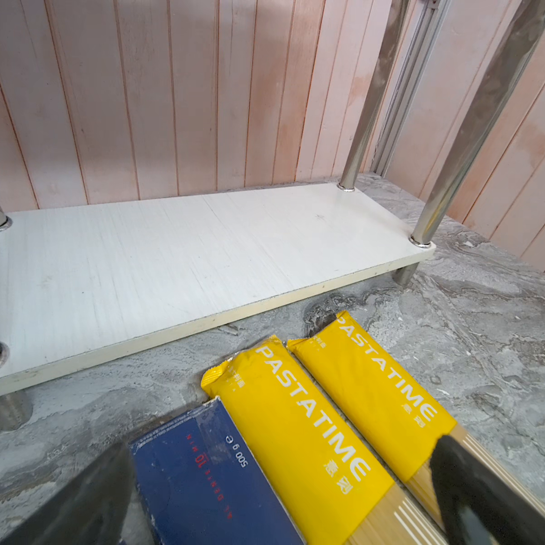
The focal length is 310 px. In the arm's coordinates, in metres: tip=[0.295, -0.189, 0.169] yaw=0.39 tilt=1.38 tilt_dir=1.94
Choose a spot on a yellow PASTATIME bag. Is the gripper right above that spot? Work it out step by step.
Yellow PASTATIME bag: at (328, 478)
Spot straight below the gripper: below the picture
Gap right in the picture: about 0.054 m
Gap up in the picture: about 0.047 m
Picture right, in the arm's axes = (cos(yaw), sin(yaw)) = (cos(0.39), sin(0.39)) = (0.925, 0.380)
Picture up, in the arm's axes = (-sin(yaw), cos(yaw)) = (-0.380, 0.925)
Move = gap right * picture right + gap up * picture up = 0.054 * (0.925, 0.380) + 0.047 * (-0.380, 0.925) = (0.032, 0.064) m
Goal = tip + move = (0.295, -0.189) + (0.032, 0.064) = (0.327, -0.125) m
Distance to move = sqrt(0.032^2 + 0.064^2) = 0.072 m
Lined up (within 0.02 m)? 0.072 >= 0.02, so no
